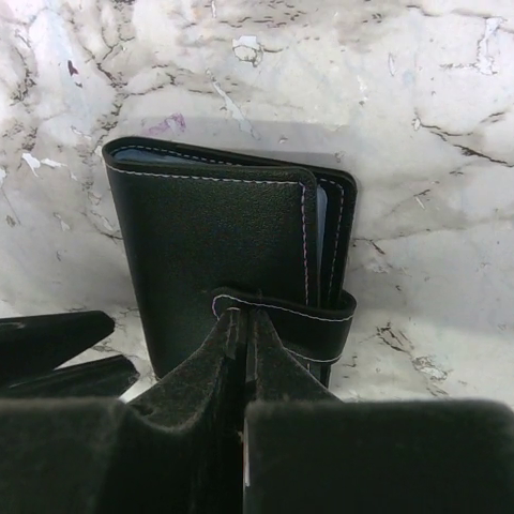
What's the straight-line gap from fingertip to the card holder at 236,220, in centimetres? Number only.
Answer:
3.3
